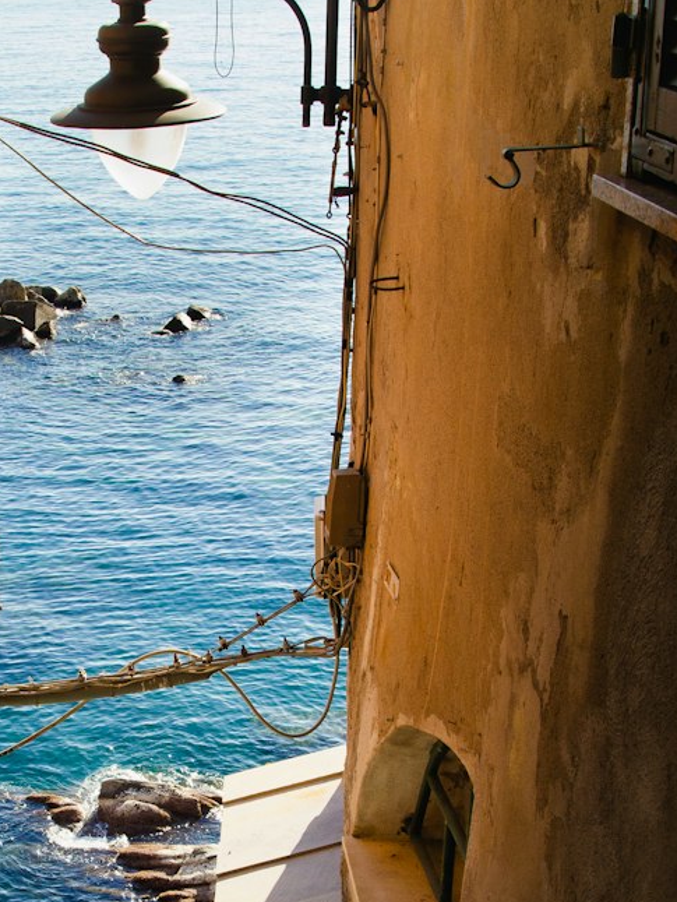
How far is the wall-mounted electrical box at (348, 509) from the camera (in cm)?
730.9
